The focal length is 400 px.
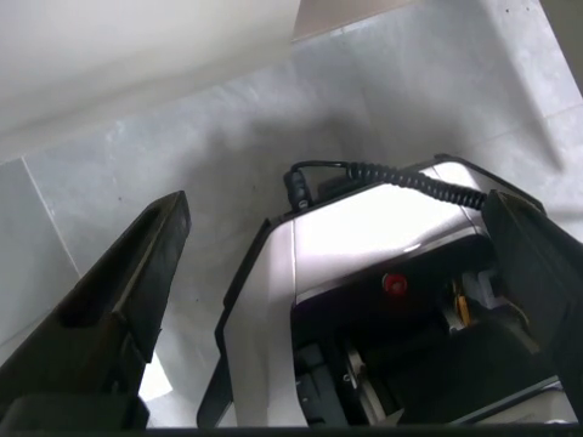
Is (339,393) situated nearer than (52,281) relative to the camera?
Yes

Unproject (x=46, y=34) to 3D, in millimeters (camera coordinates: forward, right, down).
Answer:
(224, -135, -102)

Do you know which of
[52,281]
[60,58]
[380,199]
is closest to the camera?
[60,58]

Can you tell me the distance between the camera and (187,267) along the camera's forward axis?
0.68 metres

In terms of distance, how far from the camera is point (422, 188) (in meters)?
0.44

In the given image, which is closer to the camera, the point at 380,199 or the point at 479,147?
the point at 380,199

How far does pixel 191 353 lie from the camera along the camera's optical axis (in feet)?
2.38

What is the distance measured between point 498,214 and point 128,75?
34.5 centimetres

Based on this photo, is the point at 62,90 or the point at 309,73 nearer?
the point at 62,90

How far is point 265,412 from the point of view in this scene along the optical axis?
45.5cm

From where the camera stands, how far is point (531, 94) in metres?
0.67

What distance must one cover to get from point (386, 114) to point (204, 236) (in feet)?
1.21

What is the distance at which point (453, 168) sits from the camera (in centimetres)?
44.6

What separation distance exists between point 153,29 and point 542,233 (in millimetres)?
270

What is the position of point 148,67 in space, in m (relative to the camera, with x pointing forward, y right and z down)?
(0.366, -0.130, -0.138)

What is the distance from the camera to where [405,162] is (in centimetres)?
67.1

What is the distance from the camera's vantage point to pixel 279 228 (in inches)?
17.64

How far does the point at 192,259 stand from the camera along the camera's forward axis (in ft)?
2.24

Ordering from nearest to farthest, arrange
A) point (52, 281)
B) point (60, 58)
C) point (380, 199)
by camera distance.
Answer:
point (60, 58)
point (380, 199)
point (52, 281)

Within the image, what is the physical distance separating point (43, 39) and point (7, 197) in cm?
42.7

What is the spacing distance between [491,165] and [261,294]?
1.637 feet

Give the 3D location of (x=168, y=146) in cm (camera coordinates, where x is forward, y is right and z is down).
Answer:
(63.6, -19.5, -11.4)

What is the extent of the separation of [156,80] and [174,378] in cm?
54.6
